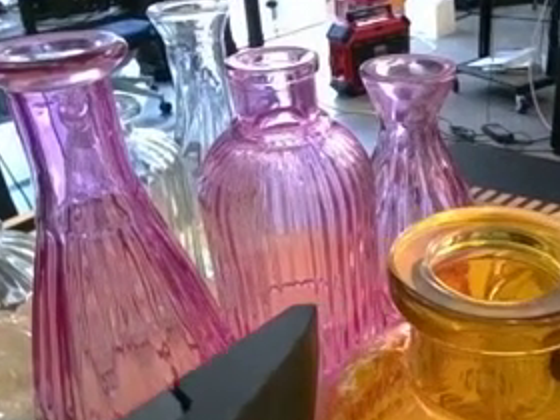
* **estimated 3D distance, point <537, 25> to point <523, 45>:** 186 mm
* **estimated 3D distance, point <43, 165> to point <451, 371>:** 123 mm
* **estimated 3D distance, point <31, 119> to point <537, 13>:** 3805 mm
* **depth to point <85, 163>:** 177 mm
